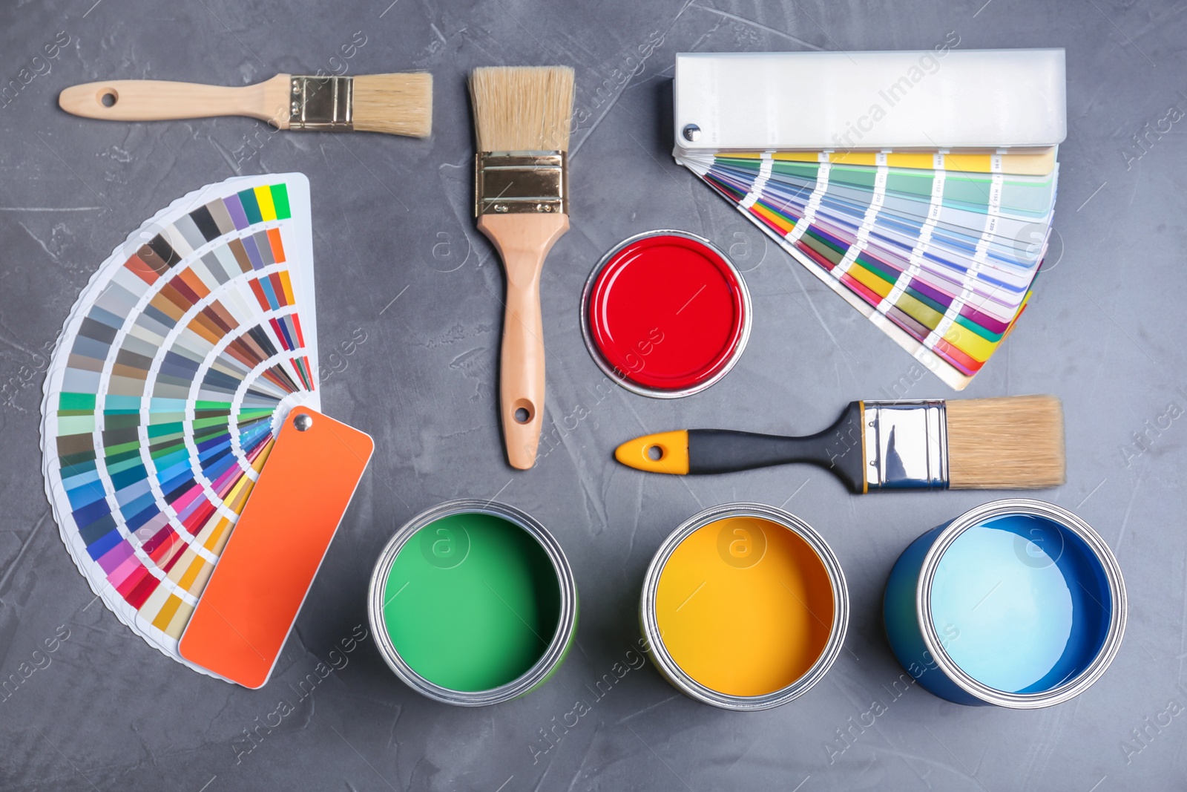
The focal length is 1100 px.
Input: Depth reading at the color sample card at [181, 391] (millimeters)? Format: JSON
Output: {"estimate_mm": 603}
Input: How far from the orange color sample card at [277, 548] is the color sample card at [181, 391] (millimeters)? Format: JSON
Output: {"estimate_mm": 101}
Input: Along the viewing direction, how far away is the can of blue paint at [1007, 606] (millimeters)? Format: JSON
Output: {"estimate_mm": 566}
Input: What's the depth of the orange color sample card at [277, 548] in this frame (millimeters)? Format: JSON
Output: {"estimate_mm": 593}
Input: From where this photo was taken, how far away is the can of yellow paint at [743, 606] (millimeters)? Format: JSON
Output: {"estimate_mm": 559}
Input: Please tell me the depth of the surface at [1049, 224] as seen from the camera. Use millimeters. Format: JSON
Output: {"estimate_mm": 608}
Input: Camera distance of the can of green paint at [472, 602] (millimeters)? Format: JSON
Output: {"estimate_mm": 558}
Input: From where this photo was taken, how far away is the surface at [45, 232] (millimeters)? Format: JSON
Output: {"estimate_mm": 618}
